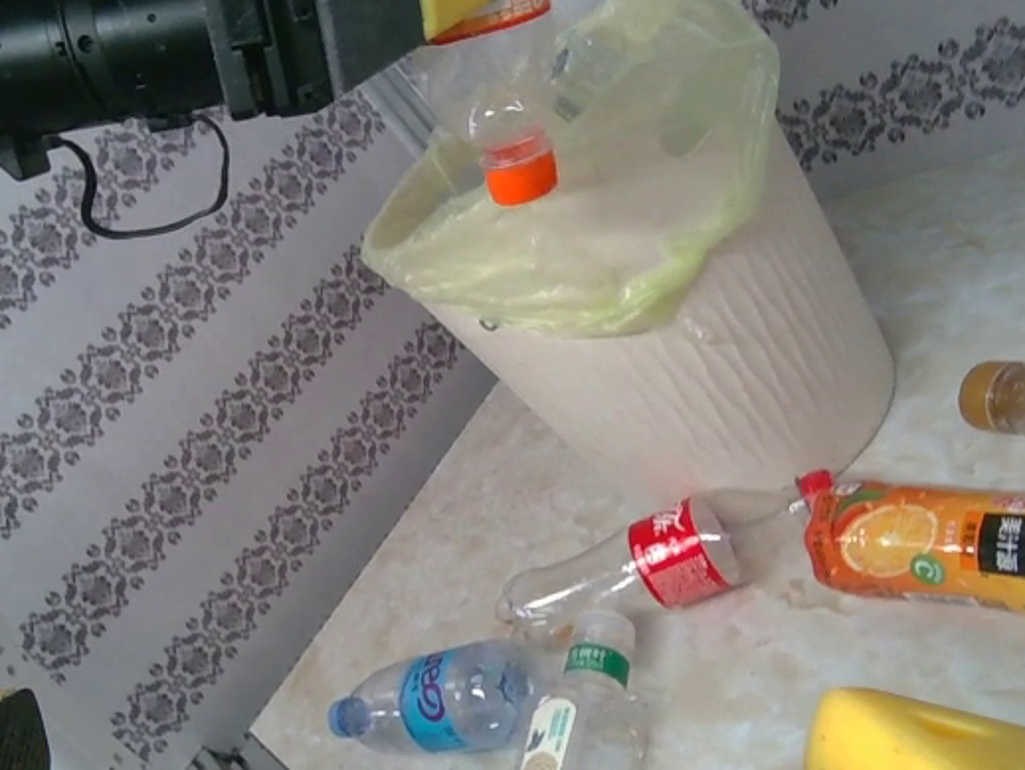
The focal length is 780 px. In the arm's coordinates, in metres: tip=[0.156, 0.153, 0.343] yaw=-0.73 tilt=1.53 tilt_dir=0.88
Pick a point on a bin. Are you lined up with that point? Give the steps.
Bin: at (719, 367)
Going straight down, the gripper lands: below the picture
Error right in the picture ≈ 0.060 m
Error up in the picture ≈ 0.350 m
Picture right, in the arm's axes = (cos(yaw), sin(yaw)) = (cos(-0.73), sin(-0.73)) = (0.745, -0.667)
Picture up, in the arm's axes = (-sin(yaw), cos(yaw)) = (0.667, 0.745)
Move = error right × picture right + error up × picture up = 0.060 × (0.745, -0.667) + 0.350 × (0.667, 0.745) = (0.278, 0.221) m
New position = tip + move = (0.156, 0.153) + (0.278, 0.221) = (0.434, 0.374) m
Length of the move = √(0.278² + 0.221²) = 0.355 m
Lined up (within 0.02 m)? 0.355 ≥ 0.02, so no
